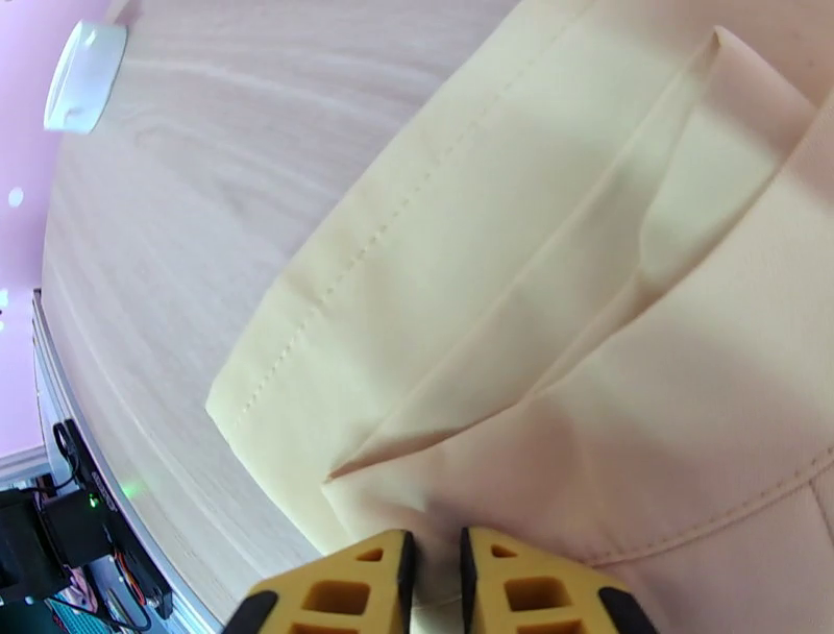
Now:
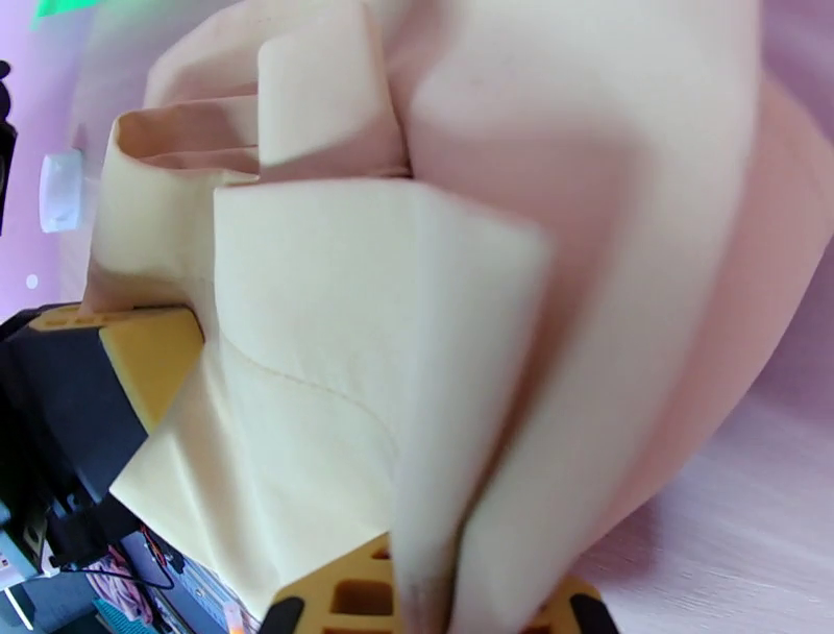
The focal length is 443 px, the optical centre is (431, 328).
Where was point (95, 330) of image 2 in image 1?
moved
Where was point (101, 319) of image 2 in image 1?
moved
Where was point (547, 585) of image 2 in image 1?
on the gripper
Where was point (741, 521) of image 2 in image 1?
out of view
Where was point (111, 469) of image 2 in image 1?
on the gripper
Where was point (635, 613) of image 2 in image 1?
out of view
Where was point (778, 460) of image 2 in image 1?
out of view
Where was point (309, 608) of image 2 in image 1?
on the gripper
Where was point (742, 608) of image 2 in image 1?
out of view
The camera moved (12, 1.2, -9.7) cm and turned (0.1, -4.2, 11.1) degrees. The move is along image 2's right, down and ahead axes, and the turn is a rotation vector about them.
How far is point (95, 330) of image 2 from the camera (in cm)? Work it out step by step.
In image 1: it moved, so can't triangulate
Estimated depth ≈ 9.6 cm
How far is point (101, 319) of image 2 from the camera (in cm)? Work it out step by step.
In image 1: it moved, so can't triangulate
Estimated depth ≈ 10.4 cm
